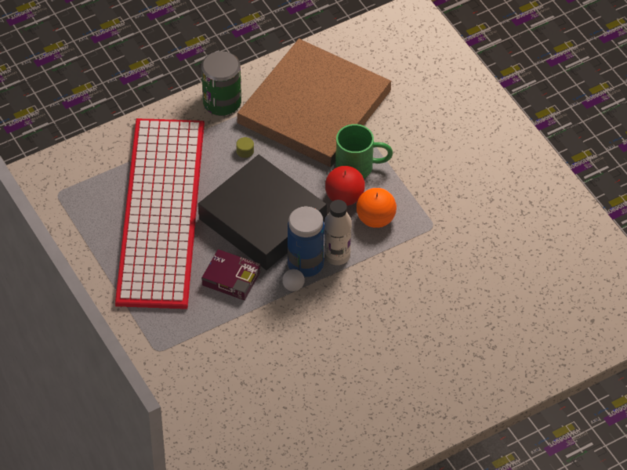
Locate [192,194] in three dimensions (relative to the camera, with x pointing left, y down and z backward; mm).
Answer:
(224, -75, -4351)

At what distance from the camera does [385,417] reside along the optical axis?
407.1 cm

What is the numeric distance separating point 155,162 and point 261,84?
0.267m

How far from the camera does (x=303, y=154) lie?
4428mm

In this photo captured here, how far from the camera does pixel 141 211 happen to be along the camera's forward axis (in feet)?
14.182

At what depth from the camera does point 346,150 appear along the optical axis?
4330 millimetres

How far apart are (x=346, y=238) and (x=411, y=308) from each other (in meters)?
0.172

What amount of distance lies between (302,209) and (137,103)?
1629 millimetres

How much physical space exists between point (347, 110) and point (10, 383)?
0.814 metres

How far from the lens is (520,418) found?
4092 mm

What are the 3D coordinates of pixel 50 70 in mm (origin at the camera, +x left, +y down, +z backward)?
(649, -407, -5794)

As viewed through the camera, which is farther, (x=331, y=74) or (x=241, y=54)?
(x=241, y=54)

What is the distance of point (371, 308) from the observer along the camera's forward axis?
4214 mm

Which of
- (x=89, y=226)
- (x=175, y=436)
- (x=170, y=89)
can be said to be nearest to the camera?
(x=175, y=436)

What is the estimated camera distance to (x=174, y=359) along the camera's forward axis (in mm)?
4143

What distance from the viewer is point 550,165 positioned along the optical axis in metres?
4.417

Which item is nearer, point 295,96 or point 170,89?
point 295,96

